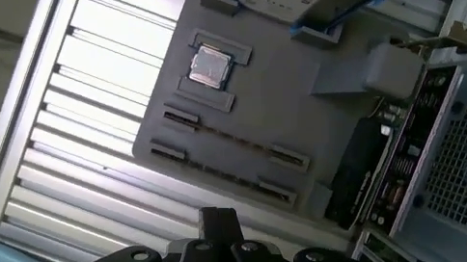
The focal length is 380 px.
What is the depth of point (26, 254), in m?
0.36
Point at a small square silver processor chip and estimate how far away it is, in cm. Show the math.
Location: (210, 67)
Edges: (192, 60), (228, 73)
Apparent size = √((228 − 192)² + (73 − 60)²) = 38 px
True size ≈ 3.6 cm
Distance from the camera = focal length × true size ÷ apparent size = 380 × 3.6 ÷ 38 = 36.0 cm
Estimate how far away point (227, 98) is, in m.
0.36
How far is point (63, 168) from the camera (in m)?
0.38
